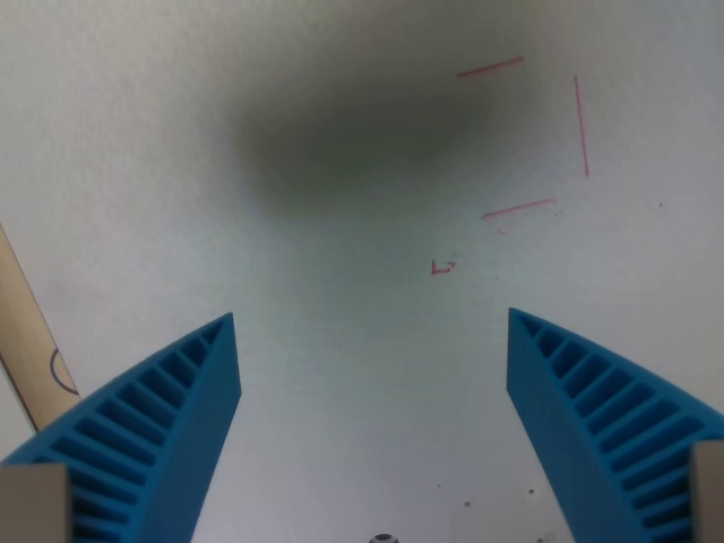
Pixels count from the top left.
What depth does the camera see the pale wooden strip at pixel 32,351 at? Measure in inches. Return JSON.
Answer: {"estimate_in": 13.6}
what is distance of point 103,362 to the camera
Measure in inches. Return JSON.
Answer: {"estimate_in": 13.8}
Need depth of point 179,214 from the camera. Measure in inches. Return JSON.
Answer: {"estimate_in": 12.6}
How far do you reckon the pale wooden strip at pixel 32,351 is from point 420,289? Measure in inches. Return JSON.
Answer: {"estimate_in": 7.7}
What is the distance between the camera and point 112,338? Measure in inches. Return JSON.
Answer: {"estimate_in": 13.6}
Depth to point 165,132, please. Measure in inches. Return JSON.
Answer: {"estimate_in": 11.9}
